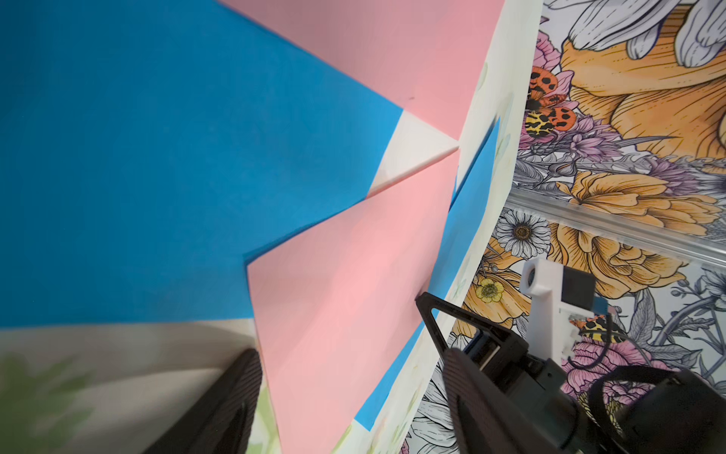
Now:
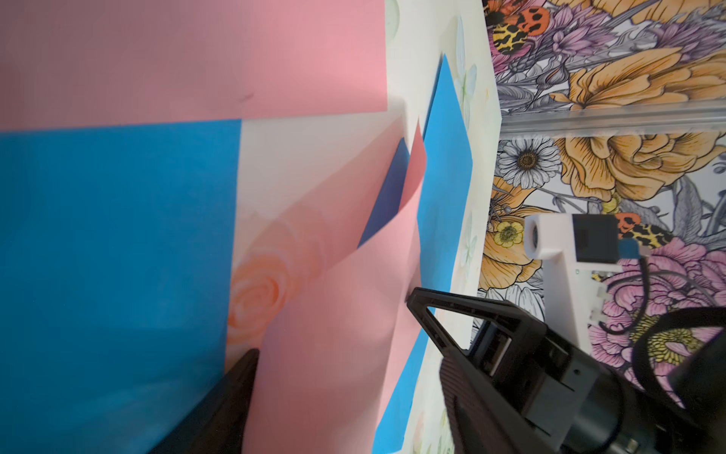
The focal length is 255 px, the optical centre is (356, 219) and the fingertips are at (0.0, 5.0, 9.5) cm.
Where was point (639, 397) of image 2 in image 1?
[590, 422]
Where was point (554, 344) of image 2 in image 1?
[533, 359]
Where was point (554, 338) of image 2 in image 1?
[532, 357]
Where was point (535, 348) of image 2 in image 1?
[517, 359]
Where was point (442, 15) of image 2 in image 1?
[505, 88]
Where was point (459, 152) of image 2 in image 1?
[480, 198]
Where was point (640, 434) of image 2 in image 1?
[586, 448]
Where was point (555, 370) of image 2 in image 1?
[532, 374]
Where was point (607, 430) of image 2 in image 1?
[559, 441]
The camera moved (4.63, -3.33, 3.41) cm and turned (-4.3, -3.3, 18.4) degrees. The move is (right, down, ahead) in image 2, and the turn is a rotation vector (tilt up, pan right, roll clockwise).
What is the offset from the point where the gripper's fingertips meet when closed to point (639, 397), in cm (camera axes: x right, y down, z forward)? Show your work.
Same point in image 1: (590, 422)
Lens distortion: small
With the camera's turn undone = (590, 422) rotated by (4.3, 3.3, -18.4) degrees = (658, 318)
Shift in y = 318 - 397 = -79 px
Pixels from centre = 318 - 219 = 99 px
Depth = (focal length * move down - pixels from centre * move ahead) / shift = (255 * (-3.33) - 99 * 3.41) / (-79) = (-849.15 - 337.59) / (-79) = -1186.74 / (-79) = 15.0 cm
Right of the camera: about 16.7 cm
Down from the camera: about 9.8 cm
Offset = (right, down, depth) - fingertips = (16.7, 9.8, 15.0) - (0.0, 5.0, 9.5) = (16.7, 4.8, 5.5) cm
Is that point where the fingertips would close? no
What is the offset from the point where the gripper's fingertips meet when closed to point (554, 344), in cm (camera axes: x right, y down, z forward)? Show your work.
Same point in image 1: (533, 359)
Lens distortion: small
With the camera's turn undone = (533, 359) rotated by (4.3, 3.3, -18.4) degrees = (583, 276)
Shift in y = 276 - 344 = -68 px
Pixels from centre = 276 - 219 = 57 px
Depth = (focal length * move down - pixels from centre * move ahead) / shift = (255 * (-3.33) - 57 * 3.41) / (-68) = (-849.15 - 194.37) / (-68) = -1043.52 / (-68) = 15.3 cm
Right of the camera: about 12.0 cm
Down from the camera: about 7.0 cm
Offset = (right, down, depth) - fingertips = (12.0, 7.0, 15.3) - (0.0, 5.0, 9.5) = (12.0, 2.0, 5.8) cm
Is that point where the fingertips would close? no
